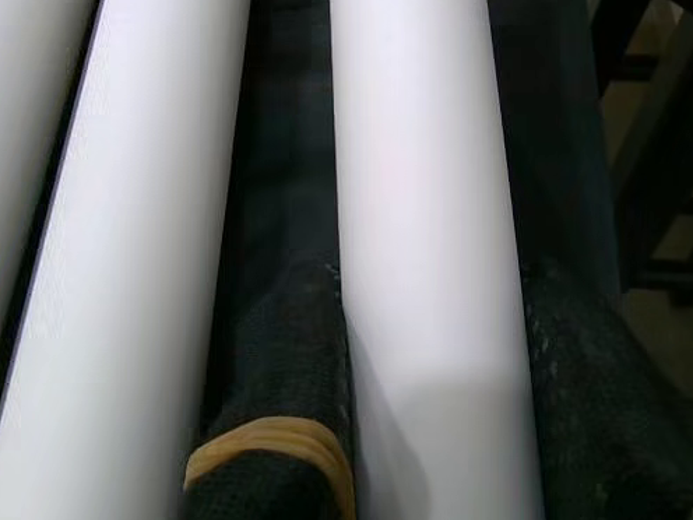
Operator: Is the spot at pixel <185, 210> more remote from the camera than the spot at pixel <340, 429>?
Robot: Yes.
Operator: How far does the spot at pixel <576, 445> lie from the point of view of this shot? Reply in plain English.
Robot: Measured from the camera, the spot at pixel <576, 445> is 0.061 m away.
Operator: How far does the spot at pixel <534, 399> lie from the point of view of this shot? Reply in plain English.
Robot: The picture puts the spot at pixel <534, 399> at a depth of 0.074 m.
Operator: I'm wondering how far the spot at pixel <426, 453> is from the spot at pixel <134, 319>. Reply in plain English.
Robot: Straight-line distance, the spot at pixel <134, 319> to the spot at pixel <426, 453>: 0.047 m.
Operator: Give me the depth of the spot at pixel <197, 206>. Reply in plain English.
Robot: The estimated depth of the spot at pixel <197, 206> from the camera is 0.097 m.
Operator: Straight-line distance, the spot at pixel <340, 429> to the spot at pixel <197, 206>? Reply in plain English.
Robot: From the spot at pixel <340, 429> to the spot at pixel <197, 206> it is 0.051 m.
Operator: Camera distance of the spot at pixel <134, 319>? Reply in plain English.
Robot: The estimated depth of the spot at pixel <134, 319> from the camera is 0.085 m.
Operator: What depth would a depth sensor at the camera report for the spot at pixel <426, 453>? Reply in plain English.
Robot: The spot at pixel <426, 453> appears at a camera distance of 0.068 m.
